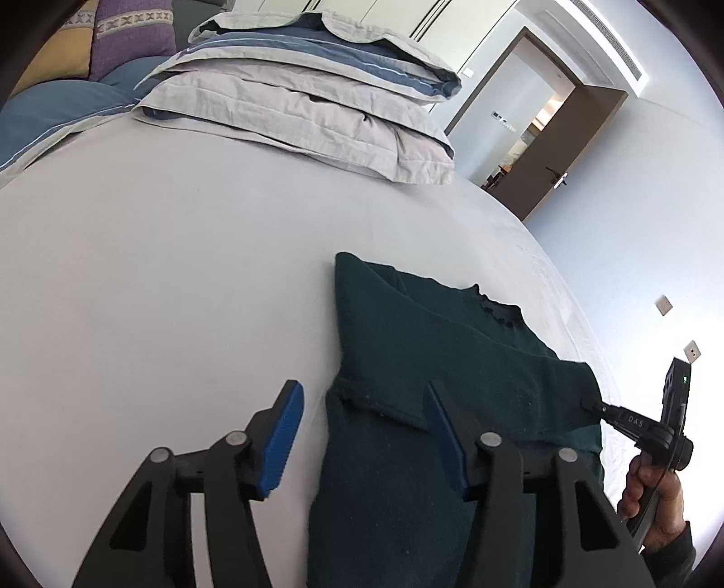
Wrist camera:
1. Locate a dark green sweater and estimate the distance from the camera (metres). Write "unknown" for anything that's not in the picture.
[435, 362], 0.254m
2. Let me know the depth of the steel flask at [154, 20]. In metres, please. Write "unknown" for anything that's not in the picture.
unknown
3. Where in the image can you see an open door? Write "unknown" for anything that's not in the picture.
[543, 149]
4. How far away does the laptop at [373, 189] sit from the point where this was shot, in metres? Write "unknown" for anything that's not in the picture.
unknown
5. What is the Euclidean distance between the point at [394, 527] and the point at [313, 285], in metres?
It's about 0.221m.
6. Point to a white bed sheet. Write "unknown" for anything that's not in the picture.
[181, 290]
